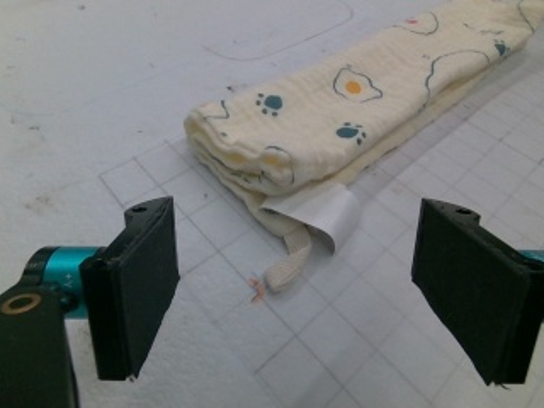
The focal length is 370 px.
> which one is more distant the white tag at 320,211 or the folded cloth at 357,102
the folded cloth
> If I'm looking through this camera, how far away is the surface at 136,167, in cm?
18.5 centimetres
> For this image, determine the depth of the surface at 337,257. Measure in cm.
16.4 centimetres
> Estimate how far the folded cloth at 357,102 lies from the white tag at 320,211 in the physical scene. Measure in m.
0.078 metres
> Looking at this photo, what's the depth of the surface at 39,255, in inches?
3.0 inches
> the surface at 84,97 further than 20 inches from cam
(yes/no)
no
